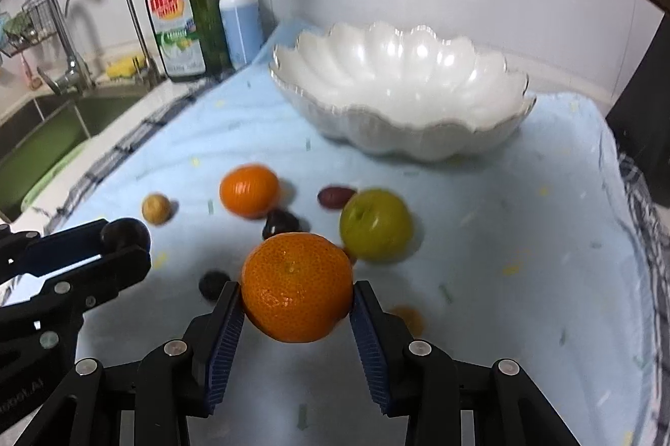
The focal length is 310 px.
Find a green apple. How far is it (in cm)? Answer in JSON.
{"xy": [374, 224], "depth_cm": 17.9}
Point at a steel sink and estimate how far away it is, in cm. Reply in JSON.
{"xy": [40, 140], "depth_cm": 54.0}
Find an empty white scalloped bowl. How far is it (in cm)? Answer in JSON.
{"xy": [399, 95], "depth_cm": 34.6}
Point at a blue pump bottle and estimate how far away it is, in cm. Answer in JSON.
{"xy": [242, 24], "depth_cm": 40.2}
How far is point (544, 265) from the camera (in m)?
0.175
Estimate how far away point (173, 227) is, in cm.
24.0
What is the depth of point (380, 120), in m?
0.205
